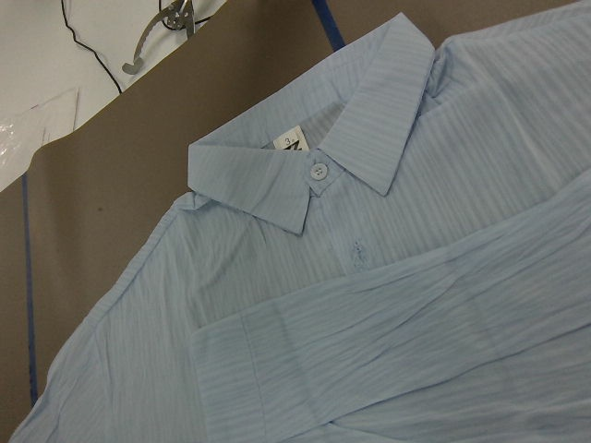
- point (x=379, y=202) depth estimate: 0.282 m
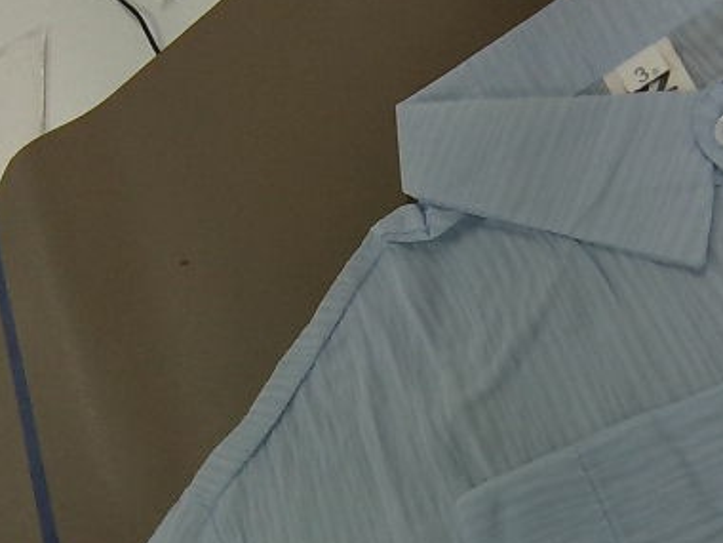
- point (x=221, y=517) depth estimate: 0.369 m
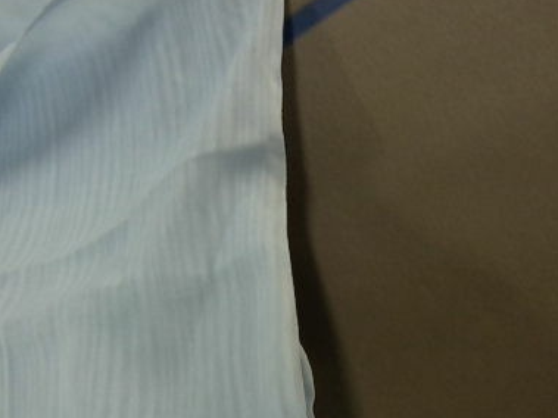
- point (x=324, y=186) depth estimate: 0.258 m
